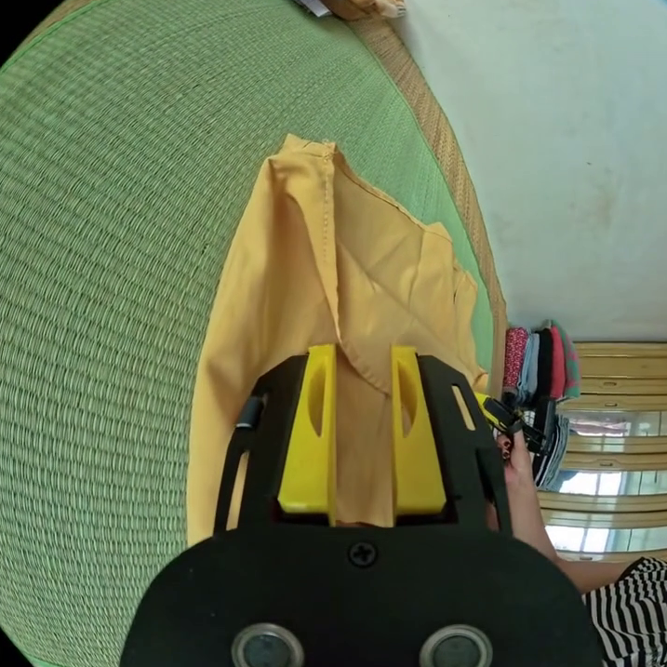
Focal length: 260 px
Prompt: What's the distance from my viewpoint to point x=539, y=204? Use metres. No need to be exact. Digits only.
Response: 0.60

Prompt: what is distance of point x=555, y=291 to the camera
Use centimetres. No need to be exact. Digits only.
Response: 91

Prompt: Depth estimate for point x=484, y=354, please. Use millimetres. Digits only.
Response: 663

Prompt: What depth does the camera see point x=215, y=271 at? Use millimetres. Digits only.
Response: 124

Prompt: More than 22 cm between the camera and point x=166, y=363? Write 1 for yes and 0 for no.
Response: 0

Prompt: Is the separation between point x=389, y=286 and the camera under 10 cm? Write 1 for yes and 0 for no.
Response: 0

